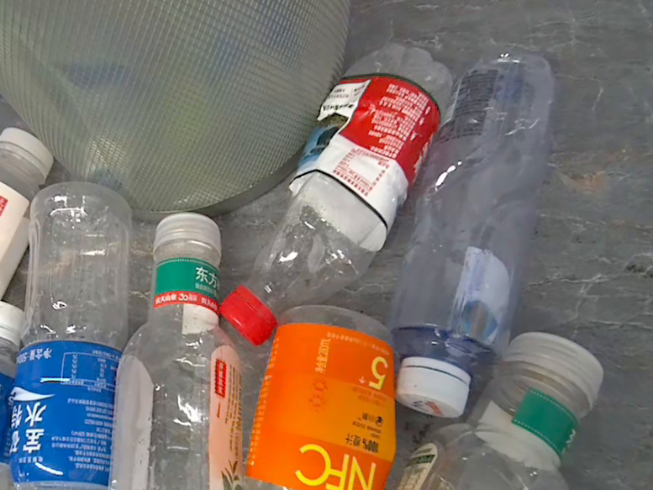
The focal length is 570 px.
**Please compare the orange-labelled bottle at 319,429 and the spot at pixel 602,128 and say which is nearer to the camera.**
Going with the orange-labelled bottle at 319,429.

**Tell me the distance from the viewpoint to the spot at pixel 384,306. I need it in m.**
Maybe 0.35 m.

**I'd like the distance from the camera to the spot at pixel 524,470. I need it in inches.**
The spot at pixel 524,470 sits about 11 in away.

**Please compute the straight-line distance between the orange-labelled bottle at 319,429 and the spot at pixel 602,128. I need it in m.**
~0.24 m

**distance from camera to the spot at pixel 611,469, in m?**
Approximately 0.32 m.

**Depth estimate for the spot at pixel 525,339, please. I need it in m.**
Depth: 0.31 m.

